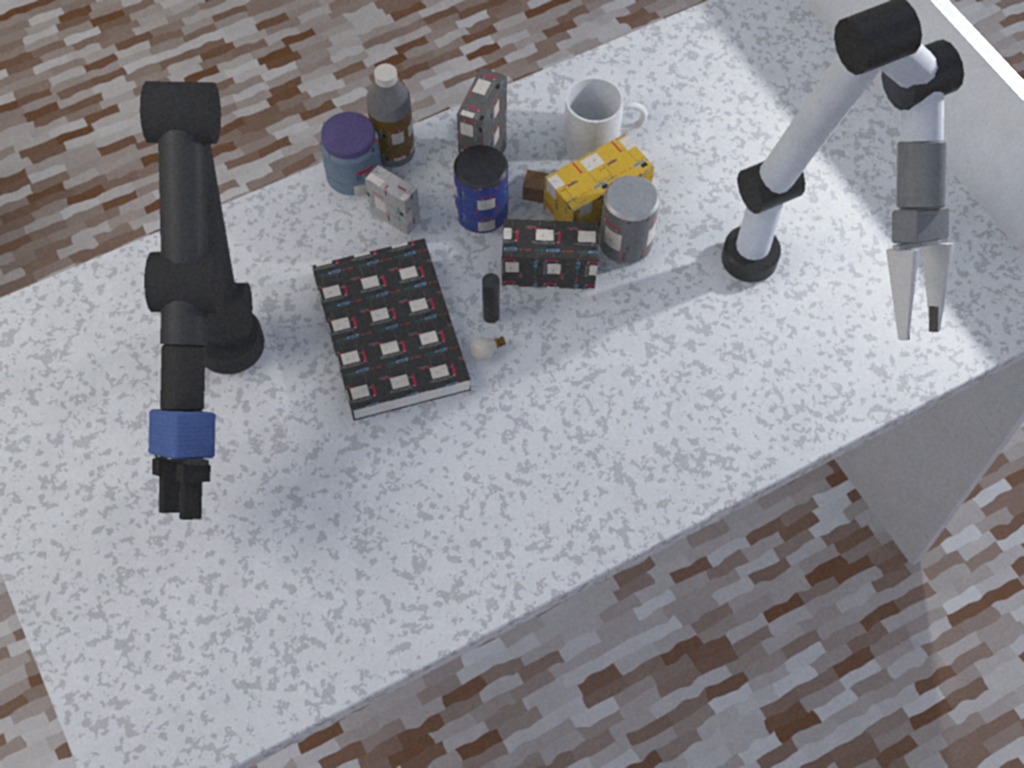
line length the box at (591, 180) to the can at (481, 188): 0.16 m
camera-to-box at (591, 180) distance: 1.86 m
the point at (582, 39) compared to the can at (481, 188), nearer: the can at (481, 188)
